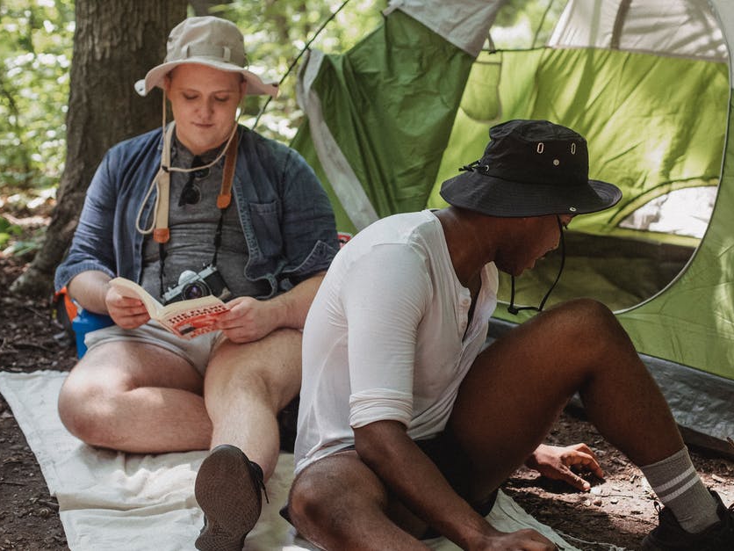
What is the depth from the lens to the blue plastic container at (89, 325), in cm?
260.7
